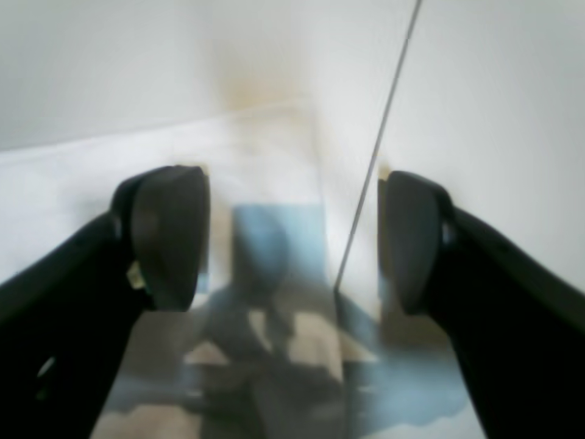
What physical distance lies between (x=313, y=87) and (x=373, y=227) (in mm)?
55

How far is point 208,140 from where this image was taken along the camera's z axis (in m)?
0.123

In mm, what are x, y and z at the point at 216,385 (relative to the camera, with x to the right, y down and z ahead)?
(-30, 65, 131)

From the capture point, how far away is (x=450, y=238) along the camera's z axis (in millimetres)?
75

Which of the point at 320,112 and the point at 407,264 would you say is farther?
the point at 320,112

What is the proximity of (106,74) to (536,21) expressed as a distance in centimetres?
15.6

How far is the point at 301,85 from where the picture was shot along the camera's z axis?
121mm

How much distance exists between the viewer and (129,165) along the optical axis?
0.124 m

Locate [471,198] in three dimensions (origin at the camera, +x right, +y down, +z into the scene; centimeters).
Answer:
(6.6, -0.8, 12.3)

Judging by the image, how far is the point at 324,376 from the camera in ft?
0.428

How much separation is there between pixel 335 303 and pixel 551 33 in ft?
0.409

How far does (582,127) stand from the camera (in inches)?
4.77

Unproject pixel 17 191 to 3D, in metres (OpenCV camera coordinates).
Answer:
(-0.104, -0.011, 0.125)

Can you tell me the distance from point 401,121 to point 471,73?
0.030m

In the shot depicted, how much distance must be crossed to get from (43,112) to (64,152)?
17 millimetres

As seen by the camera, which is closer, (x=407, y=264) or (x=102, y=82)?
(x=407, y=264)

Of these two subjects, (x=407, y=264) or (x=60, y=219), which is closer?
(x=407, y=264)

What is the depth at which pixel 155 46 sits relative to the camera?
0.121 meters

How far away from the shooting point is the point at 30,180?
125 millimetres

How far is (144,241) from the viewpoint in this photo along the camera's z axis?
7.6 cm

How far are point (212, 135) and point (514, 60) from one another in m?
0.112
